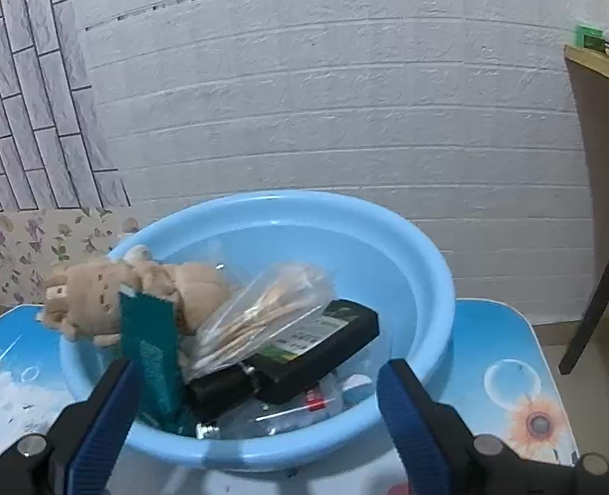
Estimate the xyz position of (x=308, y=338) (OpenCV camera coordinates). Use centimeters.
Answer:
(0.3, 5.1, 22.1)

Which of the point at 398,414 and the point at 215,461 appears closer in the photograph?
the point at 398,414

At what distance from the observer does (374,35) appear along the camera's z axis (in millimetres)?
592

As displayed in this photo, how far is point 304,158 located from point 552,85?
1.610 feet

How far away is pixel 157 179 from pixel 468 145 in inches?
24.28

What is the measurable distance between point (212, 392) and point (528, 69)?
70.1 cm

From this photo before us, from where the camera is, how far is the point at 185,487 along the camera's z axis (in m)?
0.225

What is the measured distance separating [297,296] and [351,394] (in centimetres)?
7.6

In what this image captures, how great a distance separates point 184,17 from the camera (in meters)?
0.596

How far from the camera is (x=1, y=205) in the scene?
0.877 m

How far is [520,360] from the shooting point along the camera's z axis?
11.42 inches

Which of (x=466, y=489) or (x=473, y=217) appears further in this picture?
(x=473, y=217)

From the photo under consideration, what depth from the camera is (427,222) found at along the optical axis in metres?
0.783

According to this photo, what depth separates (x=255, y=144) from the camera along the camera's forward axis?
0.729 metres

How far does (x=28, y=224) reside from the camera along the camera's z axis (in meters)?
0.906

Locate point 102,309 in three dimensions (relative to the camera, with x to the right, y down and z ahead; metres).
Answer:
(-0.106, 0.033, 0.194)

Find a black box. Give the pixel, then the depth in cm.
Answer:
(317, 346), 21.5 cm

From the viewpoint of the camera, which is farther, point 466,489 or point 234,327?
point 234,327
